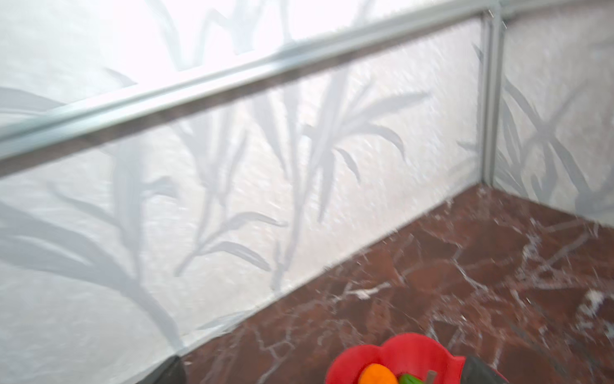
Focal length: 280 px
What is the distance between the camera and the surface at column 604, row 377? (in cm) Looks like 29.5 cm.
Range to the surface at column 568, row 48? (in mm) Roughly 501 mm from the viewpoint.
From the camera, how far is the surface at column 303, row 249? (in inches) Roughly 23.0 in.
